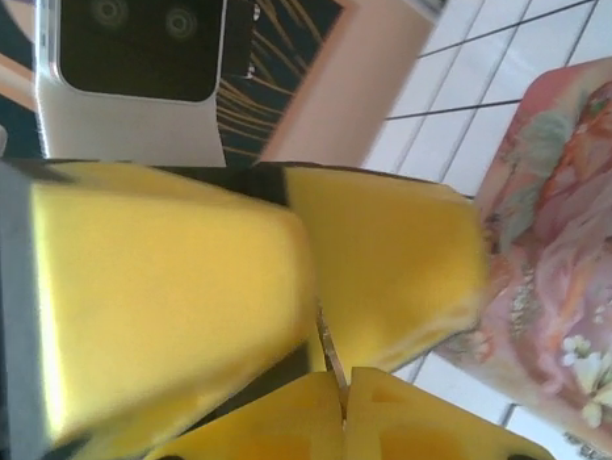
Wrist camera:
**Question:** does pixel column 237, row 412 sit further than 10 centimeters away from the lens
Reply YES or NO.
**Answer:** NO

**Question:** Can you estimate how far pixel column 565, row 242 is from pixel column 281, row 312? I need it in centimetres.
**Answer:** approximately 20.5 centimeters

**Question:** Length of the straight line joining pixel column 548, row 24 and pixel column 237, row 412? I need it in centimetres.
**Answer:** approximately 51.0 centimeters

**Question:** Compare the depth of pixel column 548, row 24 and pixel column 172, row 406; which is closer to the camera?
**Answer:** pixel column 172, row 406

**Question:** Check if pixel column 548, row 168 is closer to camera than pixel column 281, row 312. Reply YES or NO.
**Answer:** NO

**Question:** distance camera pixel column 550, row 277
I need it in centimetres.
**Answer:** approximately 22.7 centimeters

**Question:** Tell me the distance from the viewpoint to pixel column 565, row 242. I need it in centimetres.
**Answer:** approximately 22.9 centimeters

